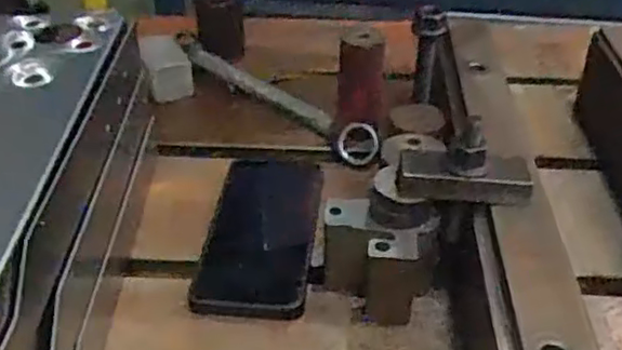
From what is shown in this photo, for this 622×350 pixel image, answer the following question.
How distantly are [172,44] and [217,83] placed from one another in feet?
0.198

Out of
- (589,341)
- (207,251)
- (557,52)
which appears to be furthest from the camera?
(557,52)

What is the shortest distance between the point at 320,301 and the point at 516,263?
0.459 ft

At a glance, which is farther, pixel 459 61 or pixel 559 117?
pixel 559 117

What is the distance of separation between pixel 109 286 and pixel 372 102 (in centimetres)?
27.0

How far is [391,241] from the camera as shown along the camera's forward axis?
17.19 inches

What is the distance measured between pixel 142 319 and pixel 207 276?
0.177 ft

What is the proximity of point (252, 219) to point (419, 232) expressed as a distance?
0.141 meters

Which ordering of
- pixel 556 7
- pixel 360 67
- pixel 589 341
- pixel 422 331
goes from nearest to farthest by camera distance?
pixel 589 341 → pixel 422 331 → pixel 360 67 → pixel 556 7

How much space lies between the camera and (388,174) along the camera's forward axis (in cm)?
45.4

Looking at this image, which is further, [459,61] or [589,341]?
[459,61]

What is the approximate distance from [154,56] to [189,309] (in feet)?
1.041

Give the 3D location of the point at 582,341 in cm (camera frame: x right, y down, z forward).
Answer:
(13.5, 8.3, 34.5)

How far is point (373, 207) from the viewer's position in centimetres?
45.6

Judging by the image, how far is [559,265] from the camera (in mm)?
390

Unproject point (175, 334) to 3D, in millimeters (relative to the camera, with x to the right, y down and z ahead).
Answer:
(-88, 104, 454)

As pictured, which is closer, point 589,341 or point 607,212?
point 589,341

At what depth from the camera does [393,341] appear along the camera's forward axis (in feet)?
1.467

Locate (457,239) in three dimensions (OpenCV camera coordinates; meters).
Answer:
(0.098, 0.043, 0.464)

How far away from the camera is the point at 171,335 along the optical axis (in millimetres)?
453

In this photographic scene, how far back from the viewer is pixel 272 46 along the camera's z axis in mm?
787

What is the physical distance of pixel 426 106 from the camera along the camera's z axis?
0.563 metres

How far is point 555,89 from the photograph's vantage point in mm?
713
